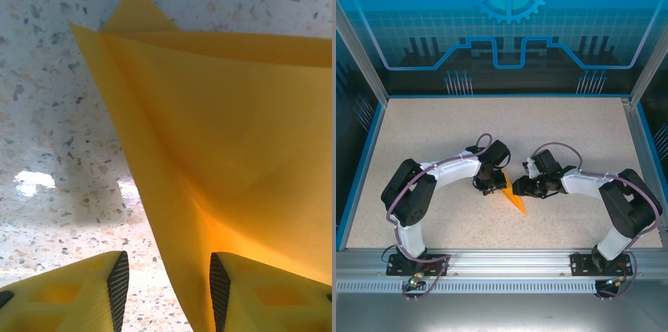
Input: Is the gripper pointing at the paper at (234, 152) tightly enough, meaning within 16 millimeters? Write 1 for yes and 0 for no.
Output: 0
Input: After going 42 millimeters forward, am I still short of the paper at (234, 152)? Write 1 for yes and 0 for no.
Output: 0
